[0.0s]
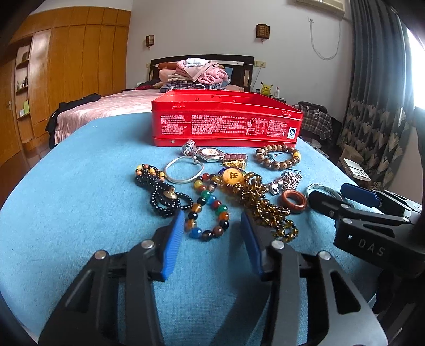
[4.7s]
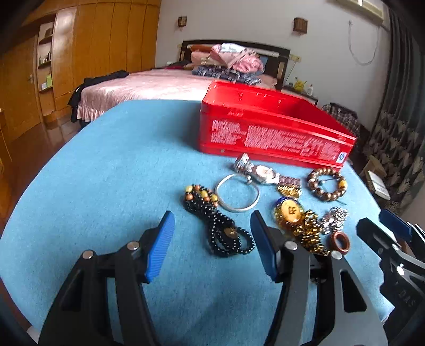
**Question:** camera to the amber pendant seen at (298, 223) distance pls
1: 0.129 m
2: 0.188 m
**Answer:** 1: 0.129 m

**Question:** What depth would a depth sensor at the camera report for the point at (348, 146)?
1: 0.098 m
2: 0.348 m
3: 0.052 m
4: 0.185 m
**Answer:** 4: 0.185 m

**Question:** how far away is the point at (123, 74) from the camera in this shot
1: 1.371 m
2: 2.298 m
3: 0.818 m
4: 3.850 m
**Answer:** 1: 1.371 m

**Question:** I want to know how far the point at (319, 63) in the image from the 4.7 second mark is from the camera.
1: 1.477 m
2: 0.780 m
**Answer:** 1: 1.477 m

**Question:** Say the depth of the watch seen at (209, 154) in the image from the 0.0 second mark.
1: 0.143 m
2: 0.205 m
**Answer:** 2: 0.205 m

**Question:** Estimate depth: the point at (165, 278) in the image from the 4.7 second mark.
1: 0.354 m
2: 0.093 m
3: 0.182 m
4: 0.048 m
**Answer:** 2: 0.093 m

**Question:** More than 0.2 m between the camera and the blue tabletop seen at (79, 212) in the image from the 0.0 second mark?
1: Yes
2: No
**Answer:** 2: No

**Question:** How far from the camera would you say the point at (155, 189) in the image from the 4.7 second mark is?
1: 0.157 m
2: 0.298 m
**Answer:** 1: 0.157 m

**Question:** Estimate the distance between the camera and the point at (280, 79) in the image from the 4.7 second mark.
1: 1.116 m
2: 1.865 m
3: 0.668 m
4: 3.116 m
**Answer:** 2: 1.865 m

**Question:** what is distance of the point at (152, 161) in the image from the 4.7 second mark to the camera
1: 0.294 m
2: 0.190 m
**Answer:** 2: 0.190 m

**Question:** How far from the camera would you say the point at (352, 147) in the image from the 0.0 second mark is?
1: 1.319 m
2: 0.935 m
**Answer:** 1: 1.319 m

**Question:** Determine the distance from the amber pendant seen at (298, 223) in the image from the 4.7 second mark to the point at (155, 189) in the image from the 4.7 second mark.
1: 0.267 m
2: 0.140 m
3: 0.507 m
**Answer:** 2: 0.140 m

